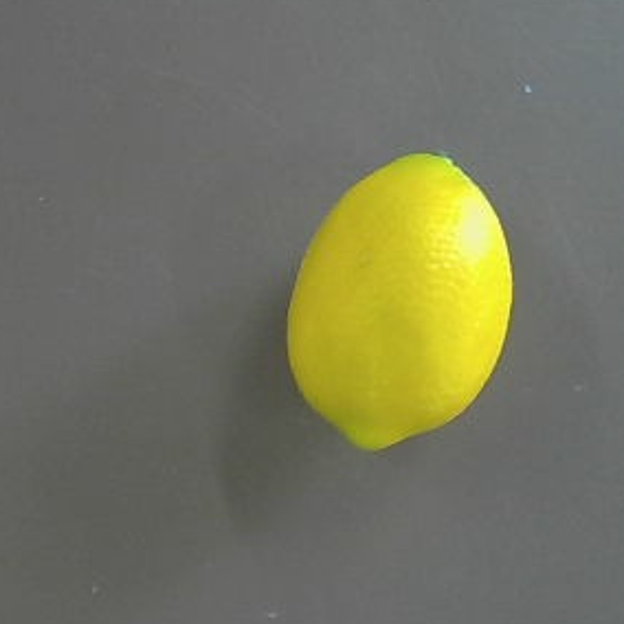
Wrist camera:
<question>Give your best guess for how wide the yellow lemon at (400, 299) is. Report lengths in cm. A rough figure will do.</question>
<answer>It's about 8 centimetres across.</answer>
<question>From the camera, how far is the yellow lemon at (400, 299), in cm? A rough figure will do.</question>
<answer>Somewhere near 29 centimetres.</answer>
